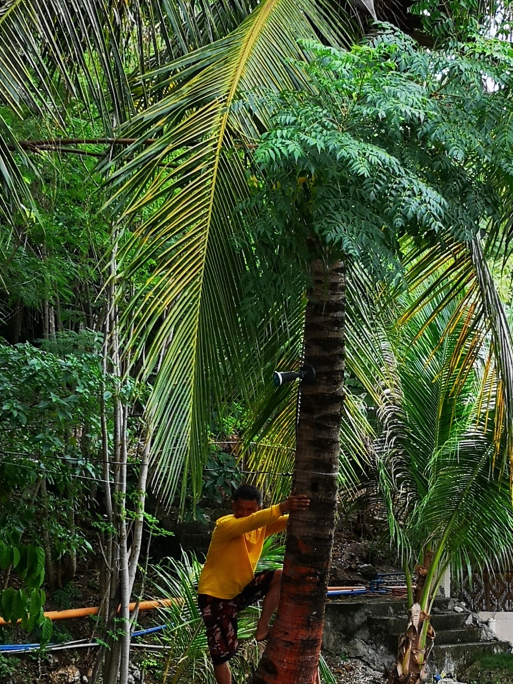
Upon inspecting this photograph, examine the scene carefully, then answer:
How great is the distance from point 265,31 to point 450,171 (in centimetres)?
135

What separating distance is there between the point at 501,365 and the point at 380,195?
2399 millimetres

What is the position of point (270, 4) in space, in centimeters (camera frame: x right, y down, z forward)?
(9, -193, 638)

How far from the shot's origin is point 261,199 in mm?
5341

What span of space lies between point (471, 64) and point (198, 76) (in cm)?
149

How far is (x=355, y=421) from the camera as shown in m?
8.89

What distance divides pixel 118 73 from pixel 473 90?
93.8 inches

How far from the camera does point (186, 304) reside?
17.9ft

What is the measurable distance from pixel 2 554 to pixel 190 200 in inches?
132

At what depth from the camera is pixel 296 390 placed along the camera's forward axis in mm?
7906

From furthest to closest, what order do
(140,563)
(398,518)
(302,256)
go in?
(140,563)
(398,518)
(302,256)

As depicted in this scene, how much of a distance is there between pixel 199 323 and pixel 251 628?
4282 mm

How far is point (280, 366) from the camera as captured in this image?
7.82 metres

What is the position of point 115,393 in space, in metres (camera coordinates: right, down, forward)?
(-1.20, 0.44, 9.29)

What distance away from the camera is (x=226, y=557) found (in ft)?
23.7

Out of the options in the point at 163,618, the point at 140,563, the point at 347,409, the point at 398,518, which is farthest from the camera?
the point at 140,563

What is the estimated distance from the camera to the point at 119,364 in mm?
10141

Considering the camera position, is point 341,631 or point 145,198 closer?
point 145,198

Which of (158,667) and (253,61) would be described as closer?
(253,61)

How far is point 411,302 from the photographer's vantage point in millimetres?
9156

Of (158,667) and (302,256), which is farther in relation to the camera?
(158,667)

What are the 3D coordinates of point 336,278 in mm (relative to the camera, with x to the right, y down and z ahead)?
(498, -394, 6794)

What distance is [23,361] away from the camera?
834cm
